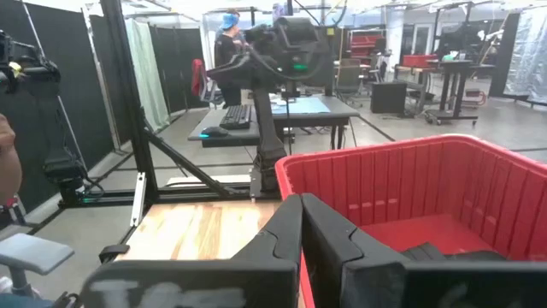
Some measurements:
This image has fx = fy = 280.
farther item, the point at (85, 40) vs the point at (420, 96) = the point at (420, 96)
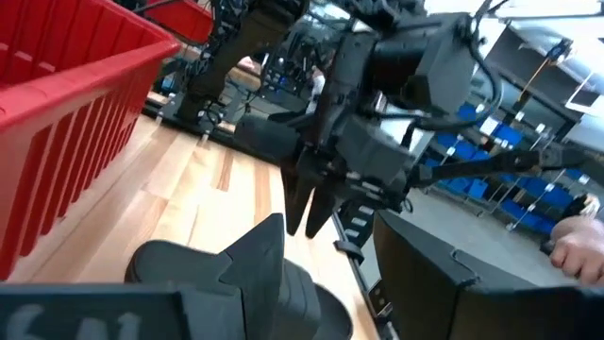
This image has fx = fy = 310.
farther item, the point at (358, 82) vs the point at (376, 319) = the point at (376, 319)
